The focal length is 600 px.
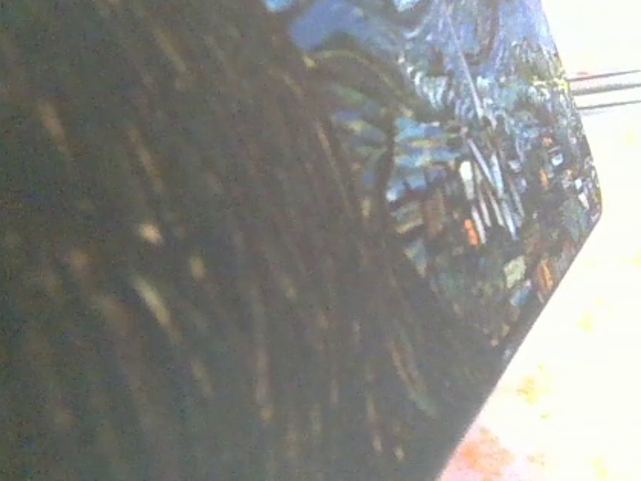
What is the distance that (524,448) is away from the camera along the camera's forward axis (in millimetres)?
657

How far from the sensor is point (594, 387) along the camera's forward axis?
659 mm

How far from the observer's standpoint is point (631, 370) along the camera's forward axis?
0.655 m

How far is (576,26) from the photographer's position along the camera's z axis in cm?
64.7

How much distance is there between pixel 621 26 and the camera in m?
0.648

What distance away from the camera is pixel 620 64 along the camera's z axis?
0.712m

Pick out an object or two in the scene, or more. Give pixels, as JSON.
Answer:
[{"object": "tin", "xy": [418, 112]}]

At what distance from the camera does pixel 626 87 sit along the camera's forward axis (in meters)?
0.717

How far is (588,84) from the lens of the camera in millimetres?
722
